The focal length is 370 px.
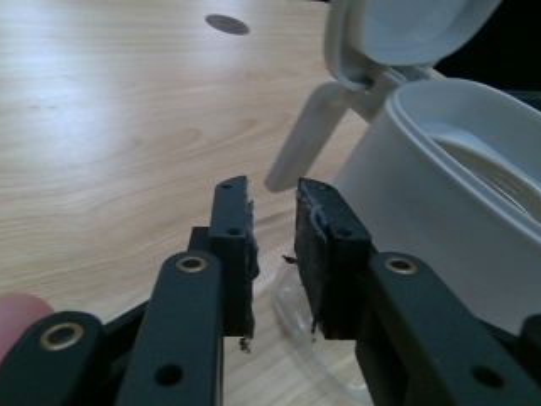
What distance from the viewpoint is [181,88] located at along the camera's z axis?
274 millimetres

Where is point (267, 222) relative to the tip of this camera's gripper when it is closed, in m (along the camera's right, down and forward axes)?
(-0.001, 0.009, 0.094)

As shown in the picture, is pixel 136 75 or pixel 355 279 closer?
pixel 355 279

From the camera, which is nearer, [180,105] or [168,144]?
[168,144]

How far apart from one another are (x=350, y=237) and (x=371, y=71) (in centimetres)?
8.8

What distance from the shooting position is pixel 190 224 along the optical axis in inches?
7.33

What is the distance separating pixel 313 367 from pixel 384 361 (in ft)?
0.304

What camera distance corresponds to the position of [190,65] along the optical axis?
304 millimetres

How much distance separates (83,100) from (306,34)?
30.6 cm

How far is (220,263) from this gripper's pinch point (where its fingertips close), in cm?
4.1

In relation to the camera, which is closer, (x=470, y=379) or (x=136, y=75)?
(x=470, y=379)

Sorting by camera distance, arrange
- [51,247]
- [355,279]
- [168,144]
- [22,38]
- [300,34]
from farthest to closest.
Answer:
1. [300,34]
2. [22,38]
3. [168,144]
4. [51,247]
5. [355,279]

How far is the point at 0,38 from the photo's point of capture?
24.6 centimetres

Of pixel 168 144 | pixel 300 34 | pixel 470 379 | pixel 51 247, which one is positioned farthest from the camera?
pixel 300 34

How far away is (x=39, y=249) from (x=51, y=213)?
0.021 metres

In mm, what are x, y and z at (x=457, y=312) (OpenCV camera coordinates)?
(30, 18, 62)

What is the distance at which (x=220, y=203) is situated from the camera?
9.0 cm

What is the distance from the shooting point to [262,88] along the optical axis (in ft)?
1.033

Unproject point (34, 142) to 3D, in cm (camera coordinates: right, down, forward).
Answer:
(-12.9, -3.3, 18.9)

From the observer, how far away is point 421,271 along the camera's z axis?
0.237 ft

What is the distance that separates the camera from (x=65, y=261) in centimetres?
14.9

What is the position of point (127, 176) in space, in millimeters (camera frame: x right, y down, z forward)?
(-78, -14, 195)

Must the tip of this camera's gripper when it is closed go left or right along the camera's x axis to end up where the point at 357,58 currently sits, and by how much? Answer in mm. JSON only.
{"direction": "right", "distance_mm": 31}

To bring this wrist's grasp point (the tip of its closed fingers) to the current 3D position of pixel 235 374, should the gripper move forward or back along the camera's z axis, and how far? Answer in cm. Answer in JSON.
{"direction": "forward", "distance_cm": 3.0}

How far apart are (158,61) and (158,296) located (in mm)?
274

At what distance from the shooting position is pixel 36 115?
204 mm

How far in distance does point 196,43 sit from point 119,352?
0.327 m
